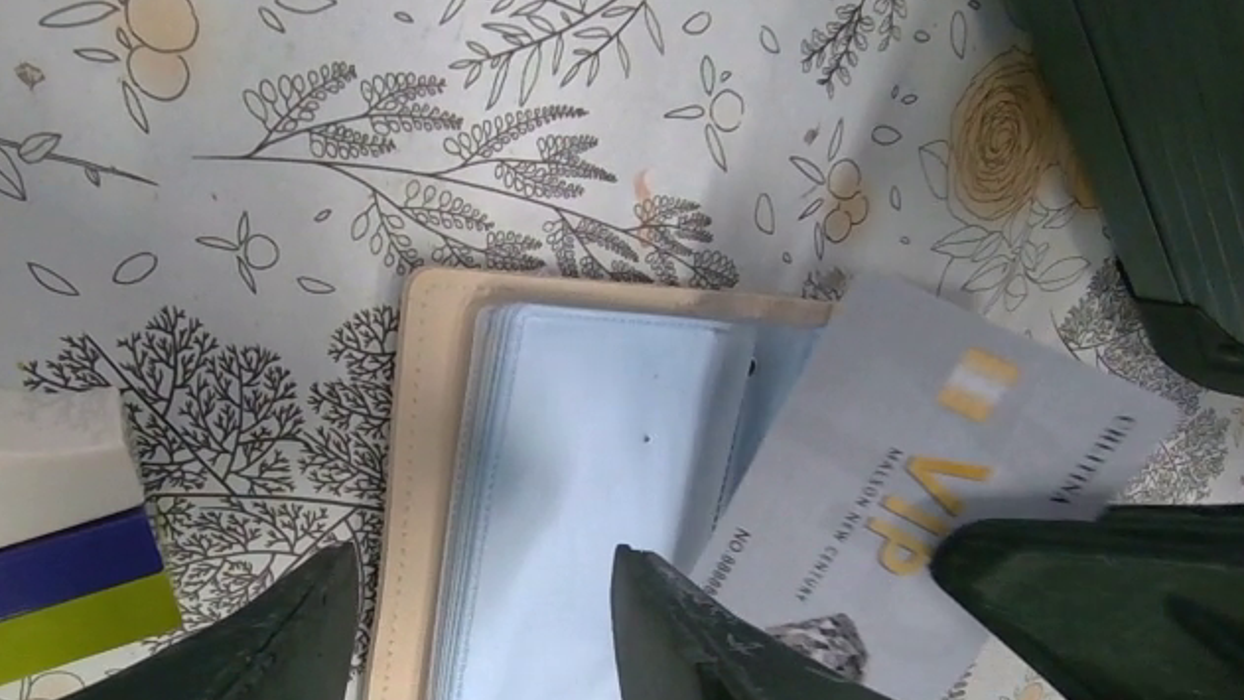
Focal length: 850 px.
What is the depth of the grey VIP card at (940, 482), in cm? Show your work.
True size ≈ 6.2 cm
Edge pixels: (858, 632), (1021, 337)
Size in pixels = √((1021 − 858)² + (632 − 337)²) = 337 px
Depth = focal length × true size ÷ size in pixels = 850 × 6.2 ÷ 337 = 15.6 cm
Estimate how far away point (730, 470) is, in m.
0.189
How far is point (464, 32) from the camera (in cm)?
14.4
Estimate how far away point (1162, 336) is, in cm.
23.5
